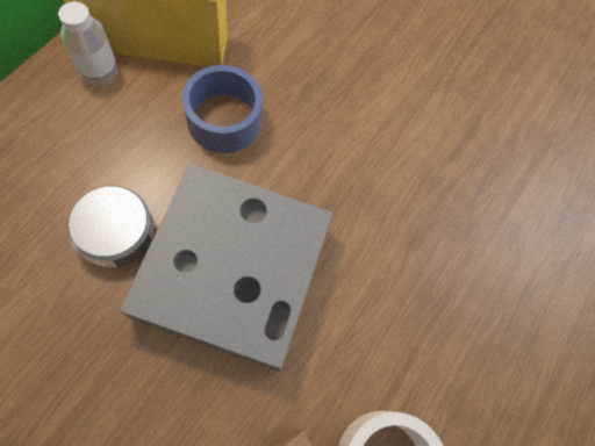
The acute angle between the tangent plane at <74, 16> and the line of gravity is 89°.
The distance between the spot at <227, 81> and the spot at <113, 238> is 23 cm.
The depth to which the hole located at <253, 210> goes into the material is 2 cm.
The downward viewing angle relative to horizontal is 69°.
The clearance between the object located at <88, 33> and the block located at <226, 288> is 17 cm.
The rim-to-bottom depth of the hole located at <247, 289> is 4 cm.
